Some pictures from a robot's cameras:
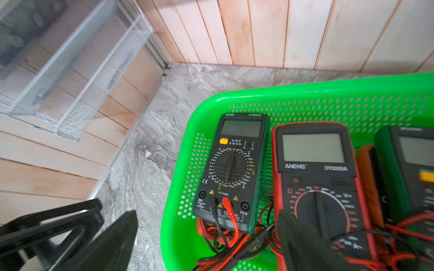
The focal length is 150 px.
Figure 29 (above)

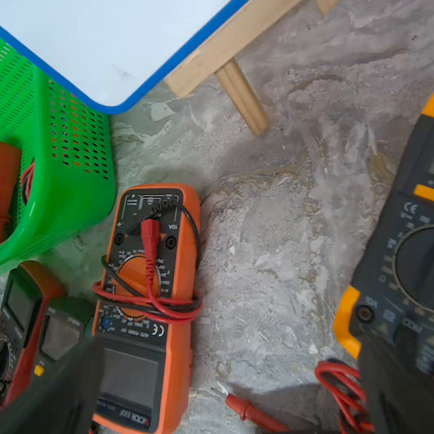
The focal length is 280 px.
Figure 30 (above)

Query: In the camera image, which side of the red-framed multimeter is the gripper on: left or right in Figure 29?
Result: left
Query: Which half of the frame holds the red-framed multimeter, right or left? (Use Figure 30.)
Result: left
